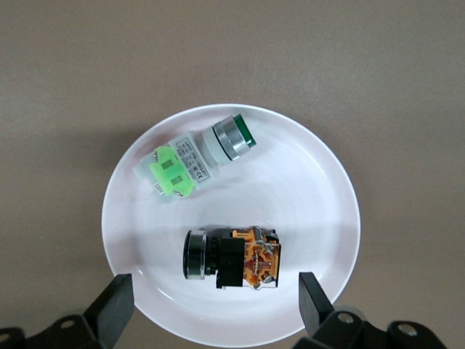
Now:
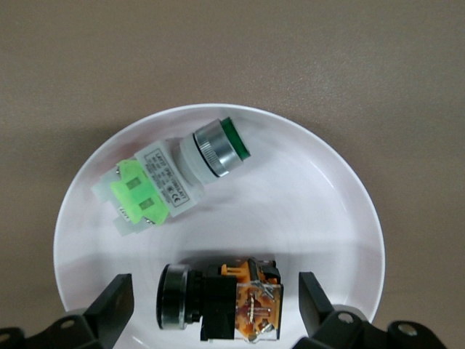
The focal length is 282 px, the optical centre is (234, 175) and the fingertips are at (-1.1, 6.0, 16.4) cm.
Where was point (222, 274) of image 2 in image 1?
[233, 237]
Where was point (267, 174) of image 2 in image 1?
[269, 160]
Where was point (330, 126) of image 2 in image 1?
[319, 121]
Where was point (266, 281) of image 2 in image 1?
[267, 242]
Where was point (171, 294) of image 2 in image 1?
[194, 251]
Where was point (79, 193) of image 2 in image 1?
[122, 174]
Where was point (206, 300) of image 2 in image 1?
[221, 255]
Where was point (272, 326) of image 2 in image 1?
[272, 277]
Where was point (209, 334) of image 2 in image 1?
[223, 282]
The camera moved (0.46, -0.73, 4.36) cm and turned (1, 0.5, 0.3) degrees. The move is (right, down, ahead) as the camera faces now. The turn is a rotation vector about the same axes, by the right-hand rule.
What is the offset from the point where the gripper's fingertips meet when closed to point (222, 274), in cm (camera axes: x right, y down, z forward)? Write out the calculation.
Match in image 1: (233, 237)
Lens distortion: small
With the camera's turn undone = (233, 237) rotated by (-1, -0.5, -0.3) degrees = (231, 242)
Shift in y = 242 - 274 = -32 px
Pixels from centre = 242 - 175 = 67 px
Depth = (focal length * move down - pixels from centre * move ahead) / shift = (282 * (-0.73) - 67 * 4.36) / (-32) = (-205.86 - 292.12) / (-32) = -497.98 / (-32) = 15.6 cm
Right of the camera = (x - centre x) * depth / focal length = (222 - 234) * 15.6 / 282 = -0.7 cm
Down from the camera = (y - centre y) * depth / focal length = (274 - 175) * 15.6 / 282 = 5.5 cm
Offset = (right, down, depth) - fingertips = (-0.7, 5.5, 15.6) - (-1.1, 6.0, 16.4) = (0.4, -0.5, -0.8) cm
Between the fingers? yes
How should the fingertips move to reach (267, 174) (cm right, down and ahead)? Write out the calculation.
Match in image 1: (269, 160)
Lens distortion: small
With the camera's turn undone = (269, 160) rotated by (-1, -0.5, -0.3) degrees = (266, 165)
Shift in y = 165 - 174 = -9 px, too small to triangulate
Depth ≈ 16.1 cm
Right of the camera = (x - centre x) * depth / focal length = (267 - 234) * 16.1 / 282 = 1.9 cm
Down from the camera = (y - centre y) * depth / focal length = (174 - 175) * 16.1 / 282 = -0.1 cm
Offset = (right, down, depth) - fingertips = (1.9, -0.1, 16.1) - (-1.1, 6.0, 16.4) = (3.0, -6.1, -0.3) cm
Between the fingers? no
